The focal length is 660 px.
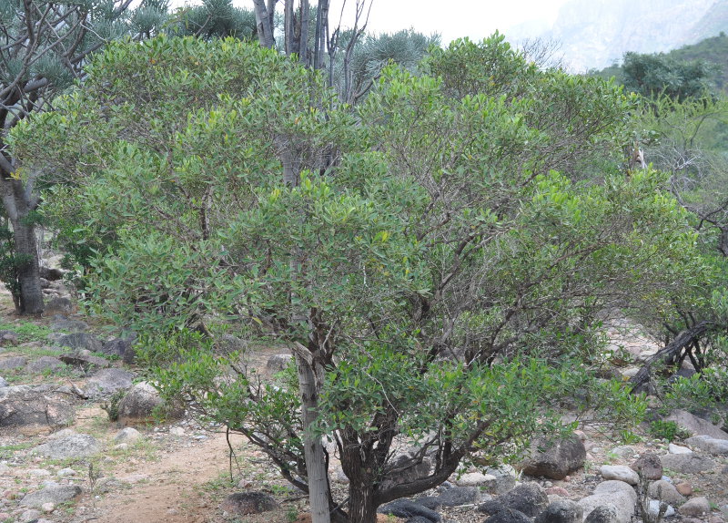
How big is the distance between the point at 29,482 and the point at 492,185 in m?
6.23

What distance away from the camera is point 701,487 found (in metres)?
8.47

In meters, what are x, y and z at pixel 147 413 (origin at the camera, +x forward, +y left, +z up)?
(9.88, 3.25, -2.28)

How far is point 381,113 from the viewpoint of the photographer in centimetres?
546

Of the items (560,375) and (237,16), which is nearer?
(560,375)

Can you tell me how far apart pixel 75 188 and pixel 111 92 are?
104cm

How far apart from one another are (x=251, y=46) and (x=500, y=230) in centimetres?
264

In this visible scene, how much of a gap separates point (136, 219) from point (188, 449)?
16.9ft

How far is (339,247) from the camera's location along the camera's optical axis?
434 centimetres

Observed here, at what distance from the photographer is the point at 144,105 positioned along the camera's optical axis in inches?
223

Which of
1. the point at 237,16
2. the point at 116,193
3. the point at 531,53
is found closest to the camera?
the point at 116,193

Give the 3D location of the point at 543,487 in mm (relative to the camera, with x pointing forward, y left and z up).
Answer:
(8492, -2325, -2926)

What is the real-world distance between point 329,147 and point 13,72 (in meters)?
11.6

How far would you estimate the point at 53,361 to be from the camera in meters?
12.4

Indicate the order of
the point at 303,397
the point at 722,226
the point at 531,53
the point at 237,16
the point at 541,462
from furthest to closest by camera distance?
the point at 531,53 > the point at 237,16 > the point at 722,226 > the point at 541,462 > the point at 303,397

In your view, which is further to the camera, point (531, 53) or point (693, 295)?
point (531, 53)

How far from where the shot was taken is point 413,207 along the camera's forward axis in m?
4.99

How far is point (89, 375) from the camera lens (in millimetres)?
12008

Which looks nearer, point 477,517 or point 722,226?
point 477,517

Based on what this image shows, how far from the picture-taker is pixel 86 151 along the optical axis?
559 cm

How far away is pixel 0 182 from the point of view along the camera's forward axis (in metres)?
16.8

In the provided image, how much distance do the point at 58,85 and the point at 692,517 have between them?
1345 centimetres

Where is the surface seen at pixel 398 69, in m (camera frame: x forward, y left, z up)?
(5.56, -0.29, 1.62)
